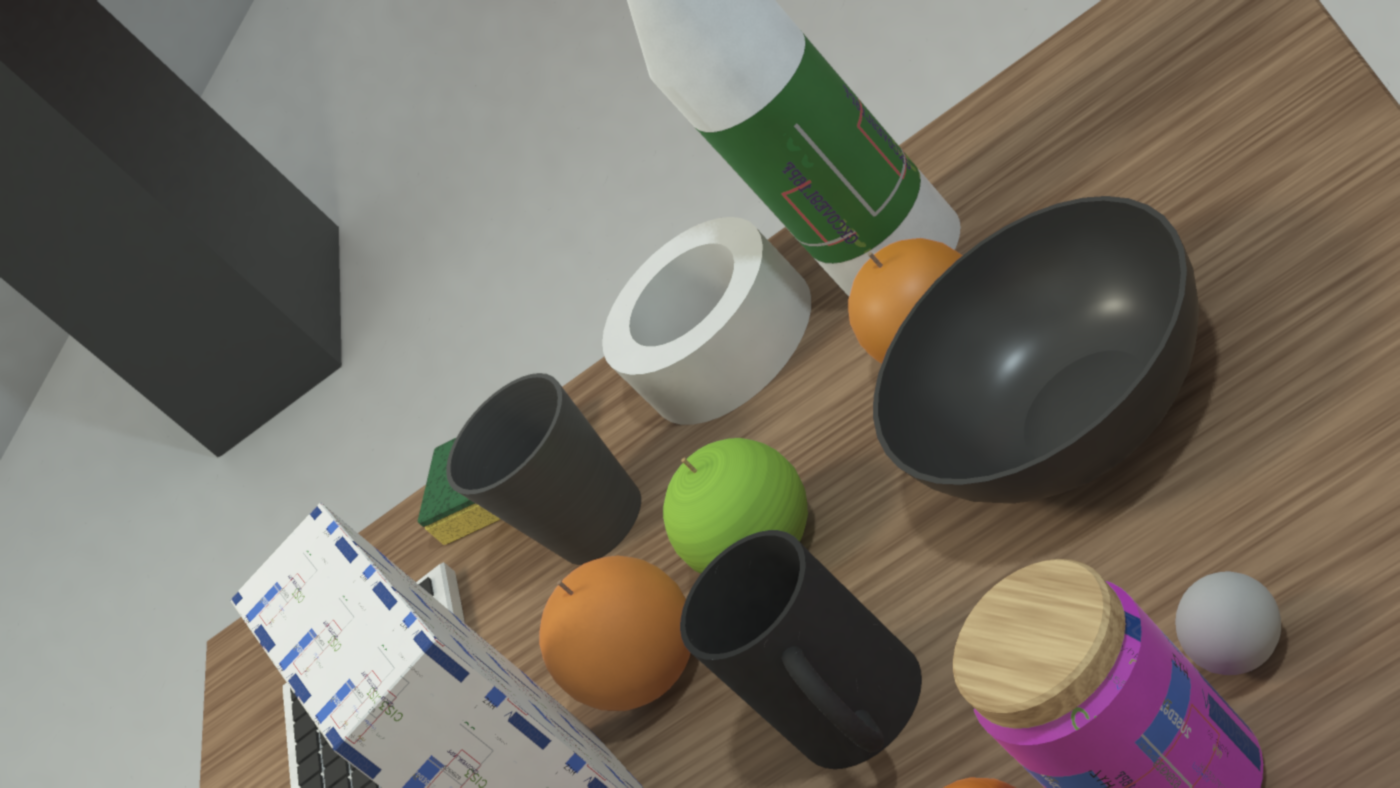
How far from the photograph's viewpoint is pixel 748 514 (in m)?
1.198

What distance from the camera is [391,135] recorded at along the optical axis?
3.681 meters

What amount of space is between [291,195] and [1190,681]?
271.9 centimetres

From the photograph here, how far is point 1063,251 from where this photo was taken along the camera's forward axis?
1194 mm

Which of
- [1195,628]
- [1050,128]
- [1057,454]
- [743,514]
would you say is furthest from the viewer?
[1050,128]

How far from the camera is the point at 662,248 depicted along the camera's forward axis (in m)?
1.422

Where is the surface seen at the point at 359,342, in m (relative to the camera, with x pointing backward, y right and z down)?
(-3.306, -0.471, -0.071)

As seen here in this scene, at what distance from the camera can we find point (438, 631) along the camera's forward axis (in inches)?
41.09

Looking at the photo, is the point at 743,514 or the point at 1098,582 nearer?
the point at 1098,582

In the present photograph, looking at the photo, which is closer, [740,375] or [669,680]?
[669,680]

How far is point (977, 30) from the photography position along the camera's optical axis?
9.203 ft

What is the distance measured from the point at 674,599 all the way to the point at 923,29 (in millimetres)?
1782

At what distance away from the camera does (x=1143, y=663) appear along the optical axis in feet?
2.951

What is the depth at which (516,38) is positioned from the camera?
361.5cm

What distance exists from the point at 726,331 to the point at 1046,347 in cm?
20.4

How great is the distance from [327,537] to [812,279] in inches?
15.19

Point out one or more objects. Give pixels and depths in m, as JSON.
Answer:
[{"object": "jar", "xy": [1095, 688], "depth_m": 0.890}]

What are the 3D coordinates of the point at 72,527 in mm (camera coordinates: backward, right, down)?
(-3515, -923, 196)
